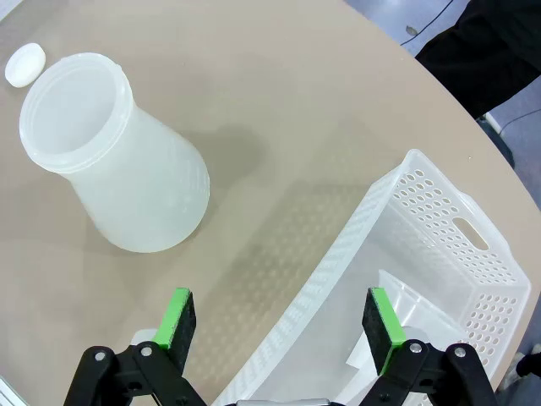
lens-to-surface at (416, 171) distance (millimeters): 235
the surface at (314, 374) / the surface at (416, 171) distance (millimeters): 204
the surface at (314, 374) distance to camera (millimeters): 256
